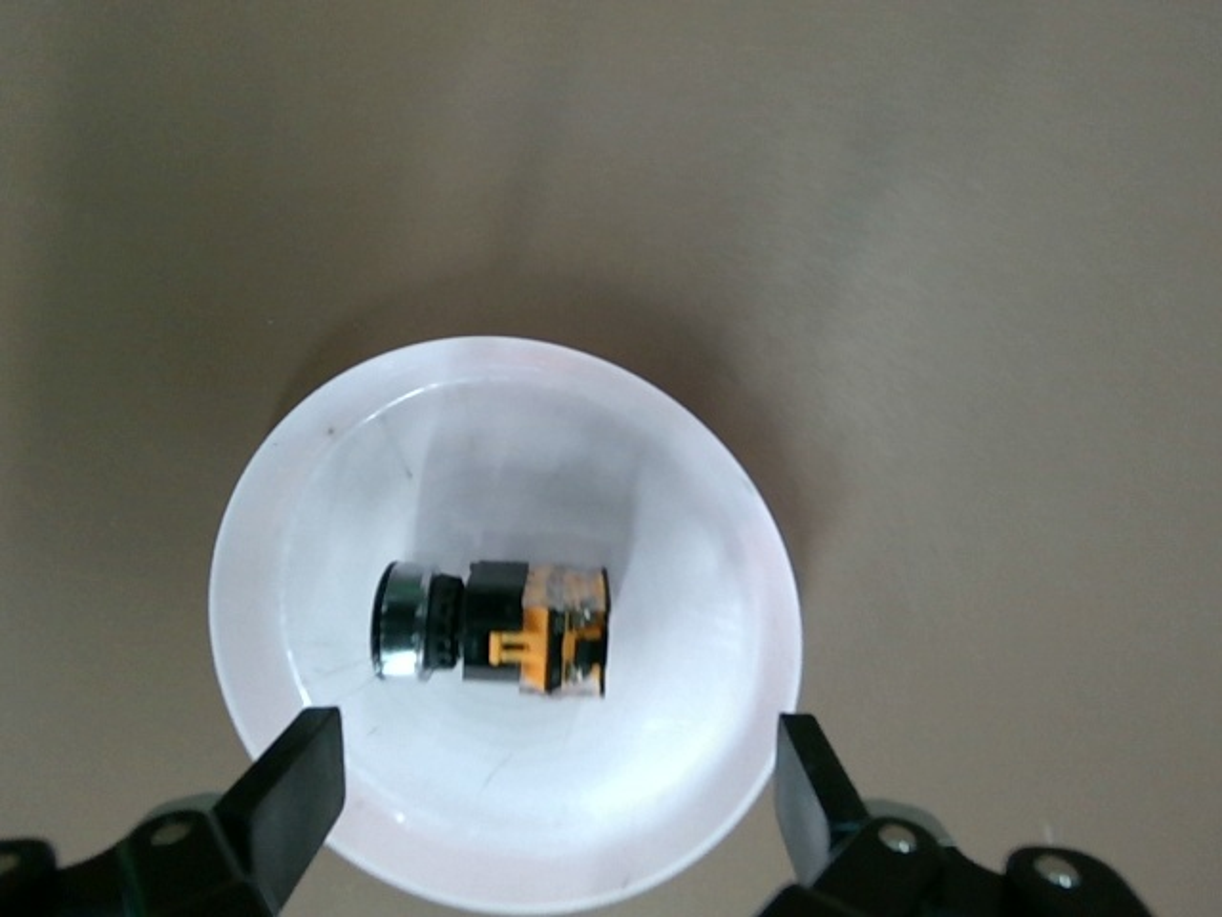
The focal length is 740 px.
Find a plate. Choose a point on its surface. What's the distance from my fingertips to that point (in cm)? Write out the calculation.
Where the fingertips would meet: pixel (566, 730), depth ≈ 16.4 cm
Plate: pixel (455, 453), depth ≈ 23.4 cm
Ahead = object depth - fingertip depth = 23.4 - 16.4 = 7.0 cm
Right of the fingertips ≈ -4.0 cm
Down from the fingertips ≈ -6.2 cm
Straight-line distance = √(ahead² + right² + down²) = √(7.0² + (-4.0)² + (-6.2)²) = 10.2 cm
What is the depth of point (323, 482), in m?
0.238
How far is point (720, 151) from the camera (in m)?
0.214
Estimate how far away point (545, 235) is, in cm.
22.3
